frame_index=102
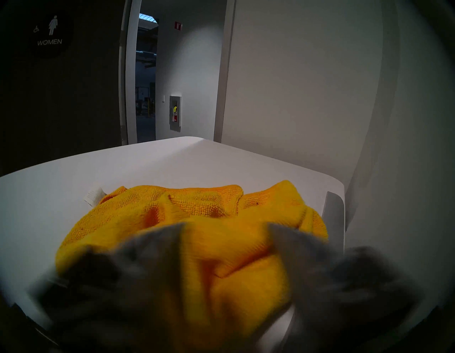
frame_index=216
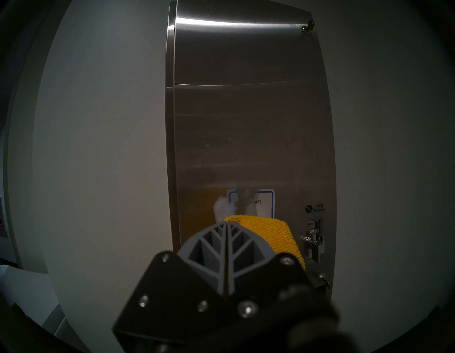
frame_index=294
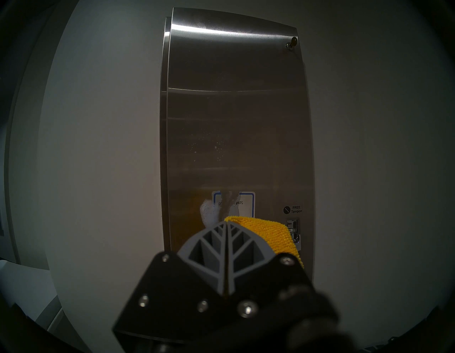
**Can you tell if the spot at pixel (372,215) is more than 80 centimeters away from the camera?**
No

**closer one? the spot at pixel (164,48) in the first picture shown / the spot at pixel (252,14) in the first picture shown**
The spot at pixel (252,14) in the first picture shown

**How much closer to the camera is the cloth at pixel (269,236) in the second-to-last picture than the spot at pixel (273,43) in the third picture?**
22.9 centimeters

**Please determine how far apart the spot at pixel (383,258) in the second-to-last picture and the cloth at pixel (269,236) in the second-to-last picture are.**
About 58.0 centimeters

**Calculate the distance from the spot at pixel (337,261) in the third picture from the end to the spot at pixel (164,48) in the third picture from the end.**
About 382.9 centimeters

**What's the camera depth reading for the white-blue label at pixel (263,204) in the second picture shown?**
About 29.4 centimeters

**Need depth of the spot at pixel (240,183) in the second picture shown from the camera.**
About 28.6 centimeters

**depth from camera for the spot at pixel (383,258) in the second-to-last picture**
About 43.1 centimeters

